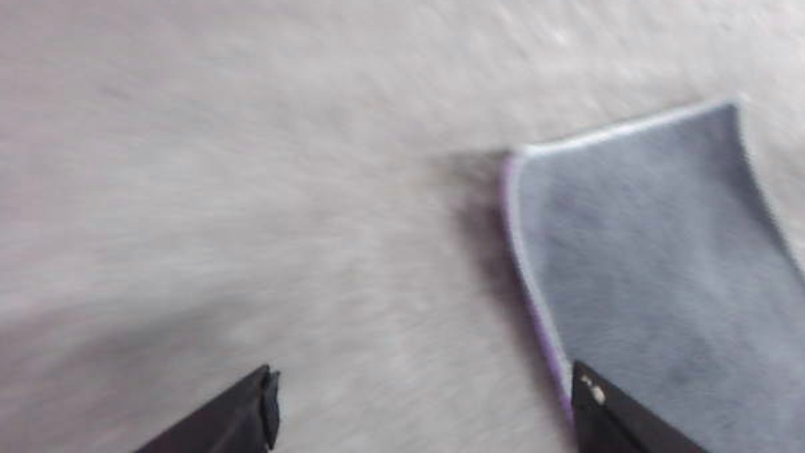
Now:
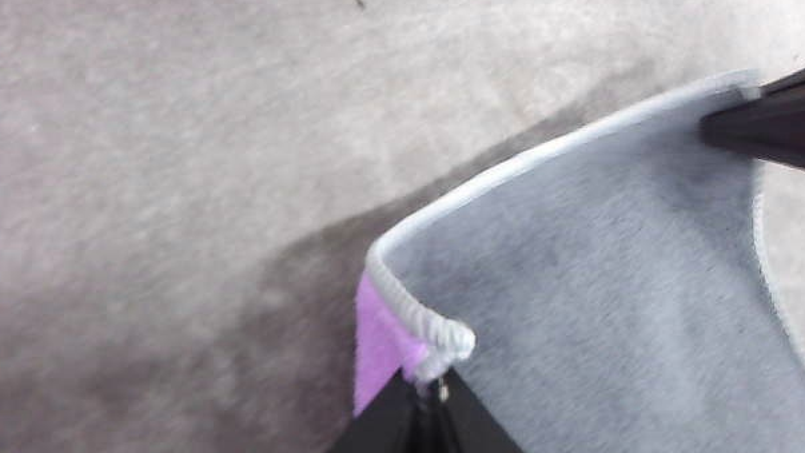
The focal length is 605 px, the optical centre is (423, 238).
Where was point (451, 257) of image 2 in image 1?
[566, 173]
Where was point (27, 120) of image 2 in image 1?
[392, 87]
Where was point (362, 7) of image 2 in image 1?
[523, 56]
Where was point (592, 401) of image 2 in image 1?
[645, 259]
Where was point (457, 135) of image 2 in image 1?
[572, 120]
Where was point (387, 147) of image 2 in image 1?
[535, 120]
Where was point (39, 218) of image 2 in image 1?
[397, 122]
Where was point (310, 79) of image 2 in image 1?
[499, 85]
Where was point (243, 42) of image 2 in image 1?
[470, 66]
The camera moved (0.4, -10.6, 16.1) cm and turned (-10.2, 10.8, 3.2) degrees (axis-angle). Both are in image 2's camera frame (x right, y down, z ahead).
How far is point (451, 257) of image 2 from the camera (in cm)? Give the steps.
Same point in image 1: (566, 173)
Lens distortion: small
Corrected for the turn = (566, 173) rotated by (10.2, -10.8, -3.2) degrees = (445, 59)
Disparity in y = 59 - 257 = -198 px
Pixels from centre = 59 - 238 = -179 px
Depth = (focal length · move down - pixels from centre · move ahead) / disparity = (605 · (-10.6) - (-179) · 16.1) / (-198) = (-6413 - (-2881.9)) / (-198) = -3531.1 / (-198) = 17.8 cm
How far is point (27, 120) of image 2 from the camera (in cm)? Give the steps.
Same point in image 1: (392, 87)
Lens distortion: small
Corrected for the turn = (392, 87) rotated by (10.2, -10.8, -3.2) degrees = (256, -35)
Disparity in x = 256 - 27 = 229 px
Pixels from centre = 256 - 423 = -167 px
Depth = (focal length · move right - pixels from centre · move ahead) / disparity = (605 · 0.4 - (-167) · 16.1) / 229 = (242 - (-2688.7)) / 229 = 2930.7 / 229 = 12.8 cm
